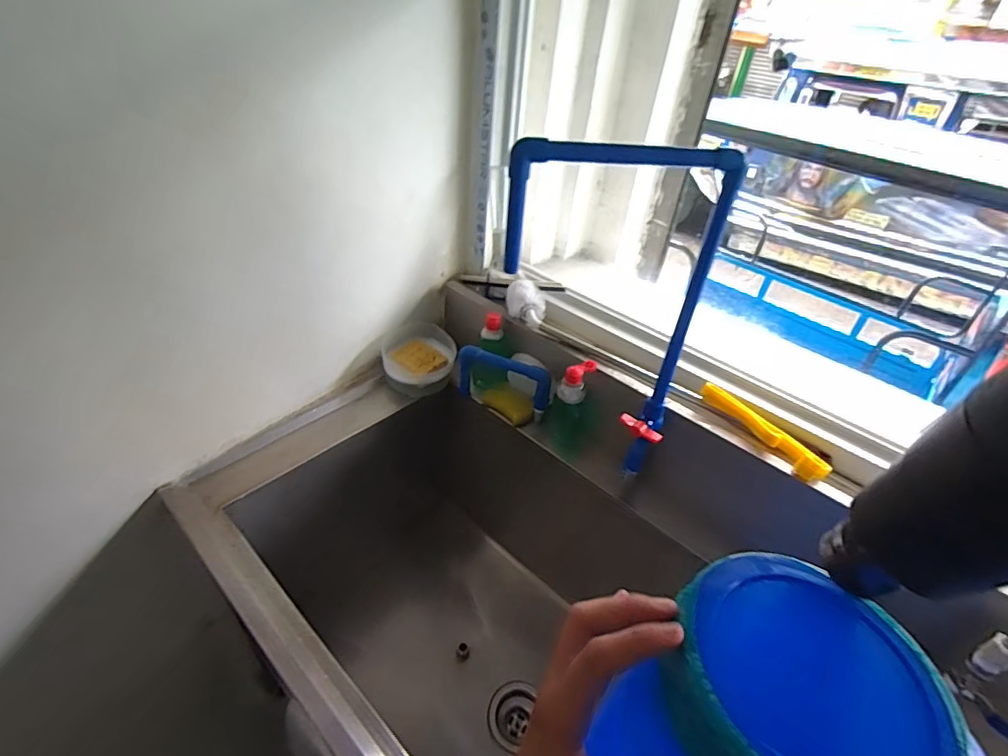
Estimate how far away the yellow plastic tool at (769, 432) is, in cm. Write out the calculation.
Edge pixels: (701, 388), (824, 479)
Real size across the view: about 22.7 cm
Size in pixels = sqrt((824 - 701)^2 + (479 - 388)^2) = 153 px
Focal length: about 500 px
Depth = focal length * real size / size in pixels = 500 * 22.7 / 153 = 74.2 cm
